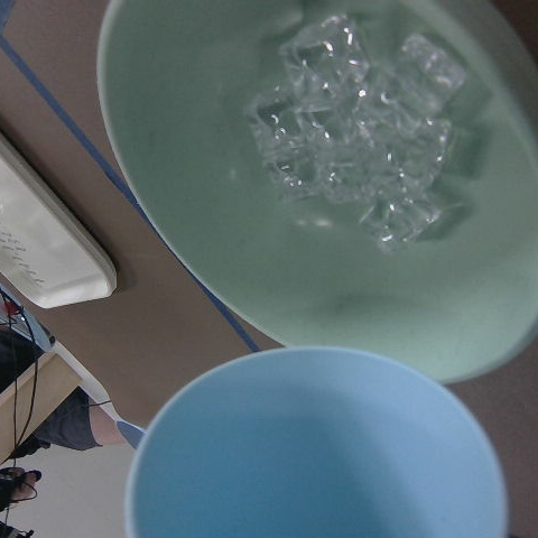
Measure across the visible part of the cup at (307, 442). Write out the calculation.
Actual size ≈ 10.1 cm
Endpoints: (142, 442), (490, 442)
Size in pixels = 490 − 142 = 348 px
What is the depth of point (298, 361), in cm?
16.3
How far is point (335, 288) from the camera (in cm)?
19.7
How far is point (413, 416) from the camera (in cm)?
15.5
